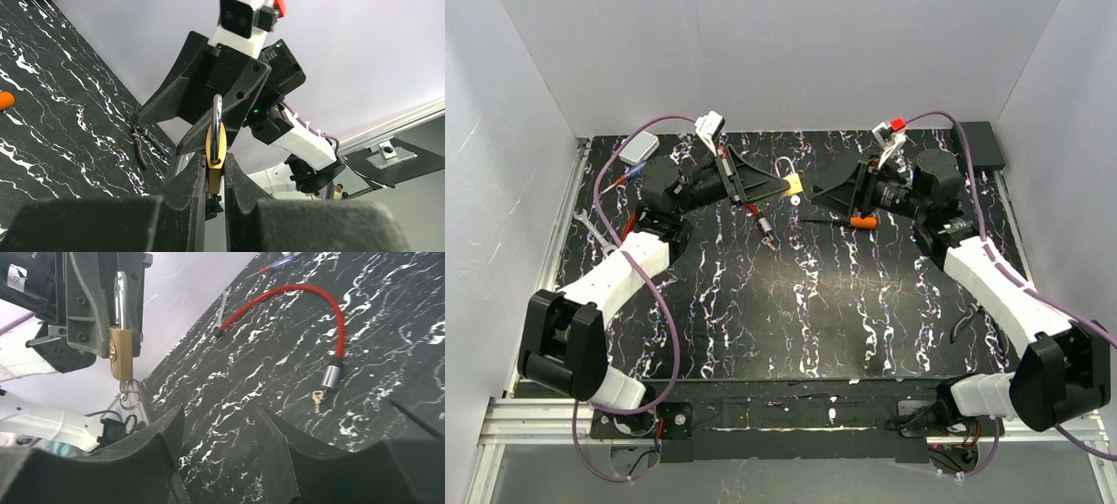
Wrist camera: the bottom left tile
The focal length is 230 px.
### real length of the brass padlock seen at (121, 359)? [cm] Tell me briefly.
It measures roughly 3.2 cm.

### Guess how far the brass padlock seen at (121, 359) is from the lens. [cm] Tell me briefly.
The depth is 13.9 cm.

